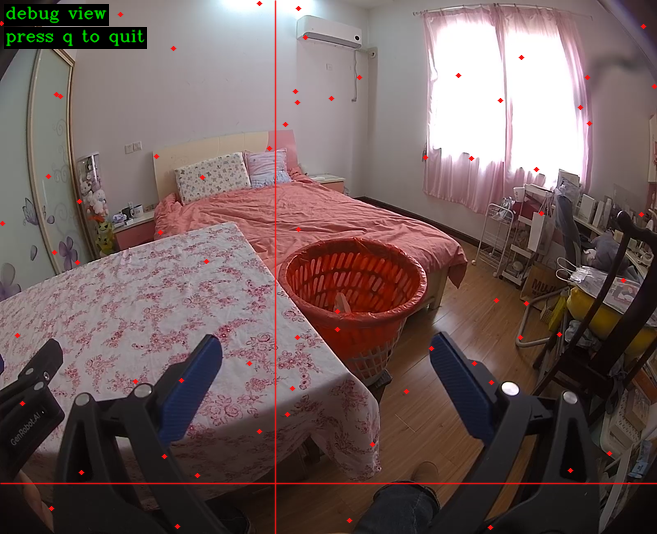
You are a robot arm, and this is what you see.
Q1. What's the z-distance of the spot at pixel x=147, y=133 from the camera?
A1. Depth: 5 feet.

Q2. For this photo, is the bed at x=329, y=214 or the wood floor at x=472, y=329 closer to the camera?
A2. That would be the wood floor.

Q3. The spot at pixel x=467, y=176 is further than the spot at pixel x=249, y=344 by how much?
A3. About 6 feet.

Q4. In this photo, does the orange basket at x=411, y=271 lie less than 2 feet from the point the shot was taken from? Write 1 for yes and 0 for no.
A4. 1

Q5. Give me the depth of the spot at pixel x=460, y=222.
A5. It's 8 feet away.

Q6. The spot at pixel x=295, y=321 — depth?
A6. 1 foot from the camera.

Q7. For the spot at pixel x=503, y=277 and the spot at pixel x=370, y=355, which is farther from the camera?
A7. That's the spot at pixel x=503, y=277.

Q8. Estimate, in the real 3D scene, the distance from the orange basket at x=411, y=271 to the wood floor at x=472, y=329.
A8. roughly 4 feet

